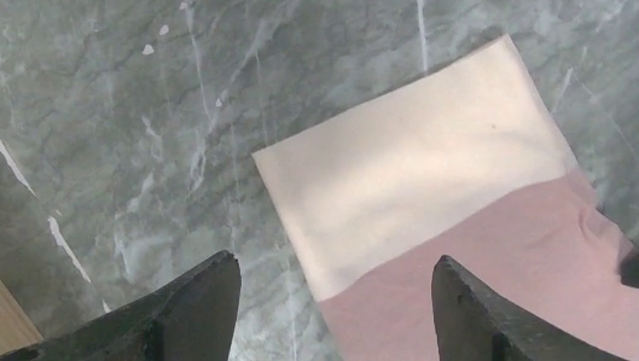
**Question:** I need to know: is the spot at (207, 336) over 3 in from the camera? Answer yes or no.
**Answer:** yes

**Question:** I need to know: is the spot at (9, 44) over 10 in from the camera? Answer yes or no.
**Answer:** no

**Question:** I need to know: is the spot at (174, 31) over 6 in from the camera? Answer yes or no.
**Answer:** yes

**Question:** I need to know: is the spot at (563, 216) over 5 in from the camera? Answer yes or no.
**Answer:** yes

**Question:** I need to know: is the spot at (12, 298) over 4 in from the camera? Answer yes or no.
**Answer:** yes

